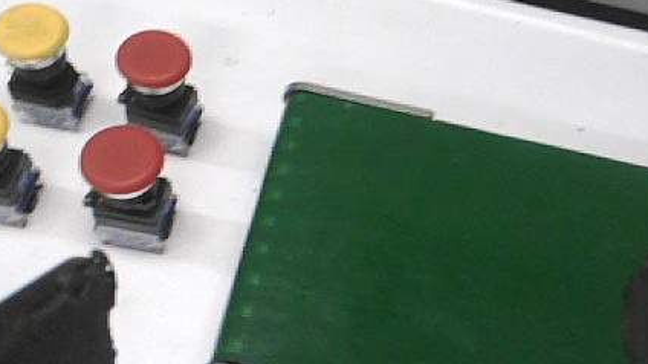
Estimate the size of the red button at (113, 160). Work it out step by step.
True size ≈ 3.7 cm
Endpoints: (80, 160), (162, 160)
Apparent size = 162 - 80 = 82 px
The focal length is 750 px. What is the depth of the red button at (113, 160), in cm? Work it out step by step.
Distance from the camera = focal length · true size / apparent size = 750 · 3.7 / 82 = 33.8 cm
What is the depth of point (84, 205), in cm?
37.6
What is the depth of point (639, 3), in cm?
55.0
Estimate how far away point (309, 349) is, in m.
0.321
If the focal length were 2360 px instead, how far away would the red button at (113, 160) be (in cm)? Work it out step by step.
Distance from the camera = focal length · true size / apparent size = 2360 · 3.7 / 82 = 106.5 cm
